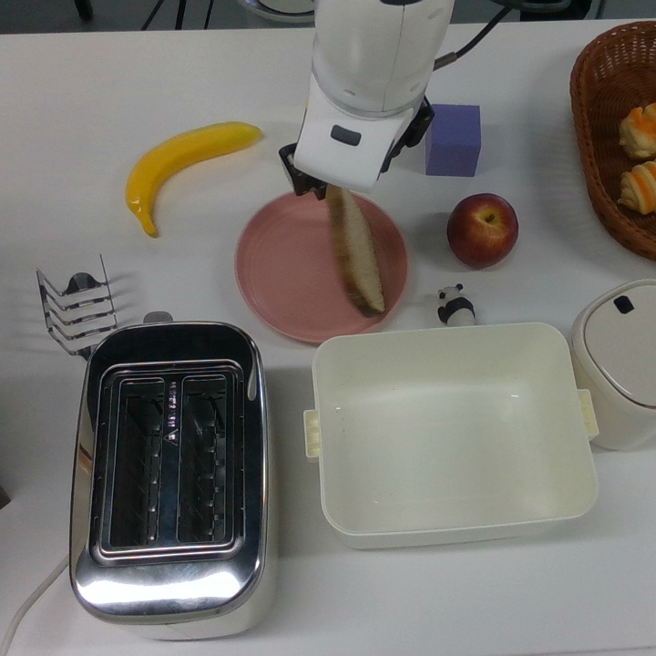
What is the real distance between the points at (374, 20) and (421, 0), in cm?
2.9
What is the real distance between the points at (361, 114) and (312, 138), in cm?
3.9
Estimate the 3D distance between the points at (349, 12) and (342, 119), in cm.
11.0
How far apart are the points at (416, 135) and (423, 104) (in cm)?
3.8
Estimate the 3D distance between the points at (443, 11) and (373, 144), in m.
0.12
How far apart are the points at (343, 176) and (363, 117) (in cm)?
4.4
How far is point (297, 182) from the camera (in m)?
0.72
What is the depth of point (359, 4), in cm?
47.0
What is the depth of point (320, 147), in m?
0.58
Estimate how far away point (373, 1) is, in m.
0.47
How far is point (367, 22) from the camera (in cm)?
47.9
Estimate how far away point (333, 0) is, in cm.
48.4
